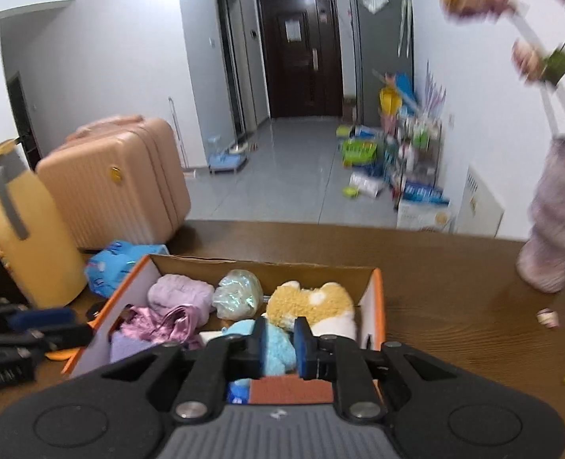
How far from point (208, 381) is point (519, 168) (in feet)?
3.546

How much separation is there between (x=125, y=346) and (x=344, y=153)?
8.487ft

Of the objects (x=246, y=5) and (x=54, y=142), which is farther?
(x=246, y=5)

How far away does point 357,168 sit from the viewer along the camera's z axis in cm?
261.0

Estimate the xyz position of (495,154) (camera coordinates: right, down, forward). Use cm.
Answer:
(83.4, -31.4, 91.5)

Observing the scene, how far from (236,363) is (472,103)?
1.504 m

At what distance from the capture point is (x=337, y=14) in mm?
3413

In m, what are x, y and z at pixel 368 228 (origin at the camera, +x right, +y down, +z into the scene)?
(0.157, -0.002, 0.528)

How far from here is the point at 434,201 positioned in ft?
5.011

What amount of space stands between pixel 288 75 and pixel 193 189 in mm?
2662

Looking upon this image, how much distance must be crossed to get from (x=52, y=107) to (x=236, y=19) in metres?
2.614

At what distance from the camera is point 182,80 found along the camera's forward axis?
232.5cm

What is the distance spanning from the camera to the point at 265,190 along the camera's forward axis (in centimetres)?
246.2

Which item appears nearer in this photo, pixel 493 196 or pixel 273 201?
pixel 493 196

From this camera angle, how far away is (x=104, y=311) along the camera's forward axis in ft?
1.013

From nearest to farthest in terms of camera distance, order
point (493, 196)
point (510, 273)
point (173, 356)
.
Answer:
1. point (173, 356)
2. point (510, 273)
3. point (493, 196)

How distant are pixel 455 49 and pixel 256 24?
3.565m

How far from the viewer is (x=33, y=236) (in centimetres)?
34.7

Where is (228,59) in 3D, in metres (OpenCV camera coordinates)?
(-0.638, -2.049, 3.071)

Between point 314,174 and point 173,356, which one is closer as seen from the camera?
point 173,356

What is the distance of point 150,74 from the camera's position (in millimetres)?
2309

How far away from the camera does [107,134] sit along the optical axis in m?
0.423

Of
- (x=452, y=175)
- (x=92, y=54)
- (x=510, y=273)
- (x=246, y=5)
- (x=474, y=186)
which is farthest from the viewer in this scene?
(x=246, y=5)
